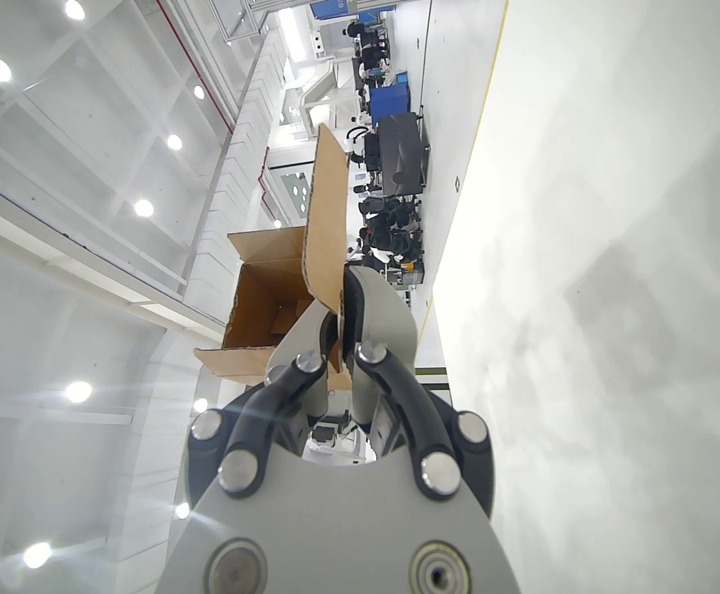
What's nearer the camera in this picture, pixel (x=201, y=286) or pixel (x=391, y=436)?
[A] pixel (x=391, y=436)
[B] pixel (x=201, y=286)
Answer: A
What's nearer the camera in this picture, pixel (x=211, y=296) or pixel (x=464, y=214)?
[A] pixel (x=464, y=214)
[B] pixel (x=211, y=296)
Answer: A
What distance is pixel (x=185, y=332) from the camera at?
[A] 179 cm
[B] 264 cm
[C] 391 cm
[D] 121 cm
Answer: C
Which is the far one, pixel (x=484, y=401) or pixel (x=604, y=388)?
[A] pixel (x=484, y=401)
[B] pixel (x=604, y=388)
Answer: A
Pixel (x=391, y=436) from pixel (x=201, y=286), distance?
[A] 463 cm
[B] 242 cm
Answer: A
